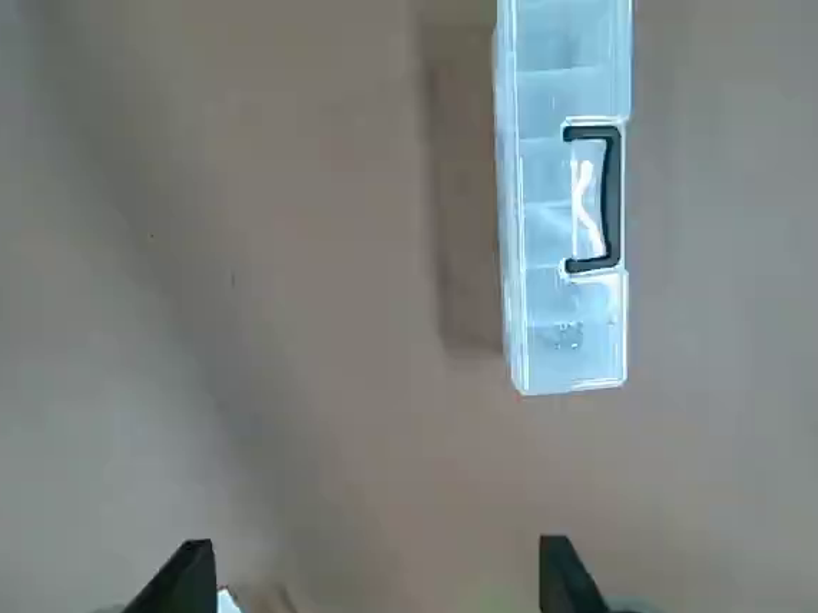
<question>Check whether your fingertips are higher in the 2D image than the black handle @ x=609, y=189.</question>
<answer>No.</answer>
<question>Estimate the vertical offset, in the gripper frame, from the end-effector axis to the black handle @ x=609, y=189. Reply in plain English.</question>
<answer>The TCP, moving up or down in the gripper frame to center on the black handle @ x=609, y=189, needs to go 153 millimeters up.</answer>
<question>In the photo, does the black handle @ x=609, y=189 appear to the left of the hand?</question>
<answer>No</answer>
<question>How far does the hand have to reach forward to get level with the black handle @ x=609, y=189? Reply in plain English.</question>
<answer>The black handle @ x=609, y=189 lies ahead of the gripper tips, along the gripper axis, by 351 millimeters.</answer>
